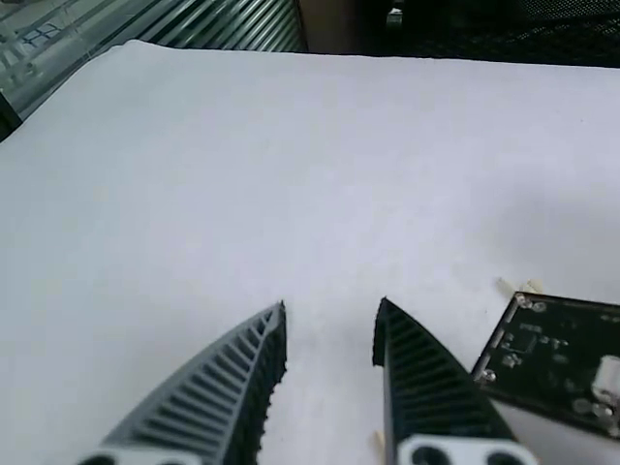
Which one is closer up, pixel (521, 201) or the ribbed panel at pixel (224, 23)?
pixel (521, 201)
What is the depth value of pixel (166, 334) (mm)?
roughly 277 mm
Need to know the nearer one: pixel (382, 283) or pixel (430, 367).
pixel (430, 367)
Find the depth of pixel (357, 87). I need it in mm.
roughly 433 mm
